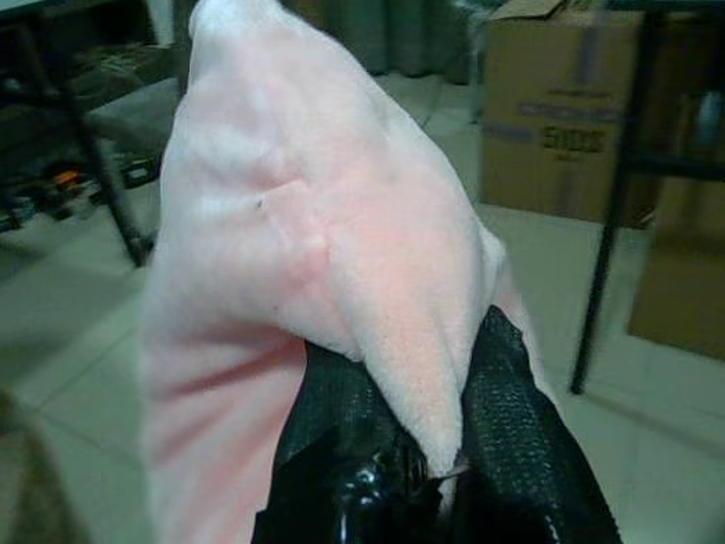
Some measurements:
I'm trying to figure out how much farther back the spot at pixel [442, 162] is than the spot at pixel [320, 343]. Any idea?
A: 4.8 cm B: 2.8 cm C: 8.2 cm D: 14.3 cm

B

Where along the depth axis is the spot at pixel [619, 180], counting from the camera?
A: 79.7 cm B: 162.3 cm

A

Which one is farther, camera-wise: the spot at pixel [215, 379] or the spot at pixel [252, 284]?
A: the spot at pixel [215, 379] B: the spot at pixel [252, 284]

A

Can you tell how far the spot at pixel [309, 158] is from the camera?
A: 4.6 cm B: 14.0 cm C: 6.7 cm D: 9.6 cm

D

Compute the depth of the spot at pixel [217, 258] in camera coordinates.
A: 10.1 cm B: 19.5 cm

A

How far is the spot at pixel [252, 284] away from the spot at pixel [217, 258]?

1.5 cm

